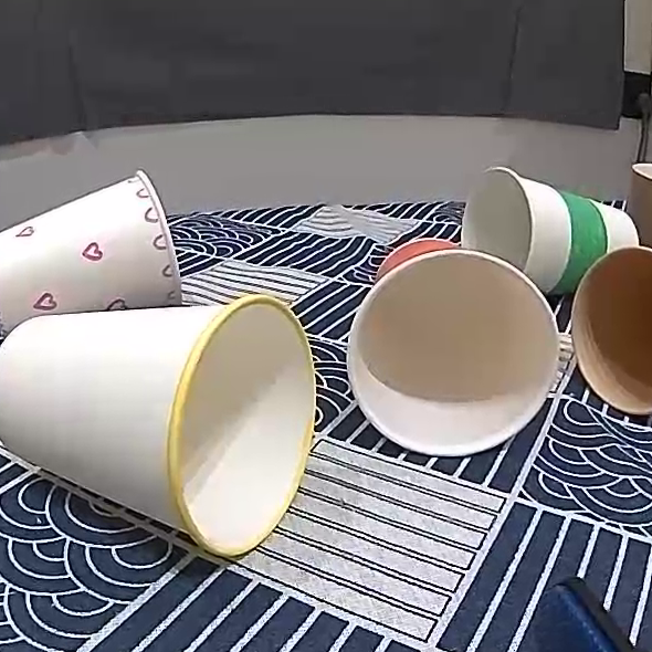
Operator: A list sorted from nearest to farthest from the camera puts the yellow-rimmed white cup at pixel <179, 414> before the heart-print cup at pixel <93, 254>. Is that order correct or wrong?
Robot: correct
Operator: If the photo is trimmed a little at a time from the top, which of the yellow-rimmed white cup at pixel <179, 414> or the heart-print cup at pixel <93, 254> gets cut off first?
Robot: the heart-print cup
Operator: Is it true that the yellow-rimmed white cup at pixel <179, 414> is anywhere but the left half of the image?
Robot: no
Operator: If the robot was trying to centre the yellow-rimmed white cup at pixel <179, 414>, did its aim overshoot to the left?
Robot: no
Operator: If the photo is trimmed a little at a time from the top, which of the heart-print cup at pixel <93, 254> or the yellow-rimmed white cup at pixel <179, 414> gets cut off first?
Robot: the heart-print cup
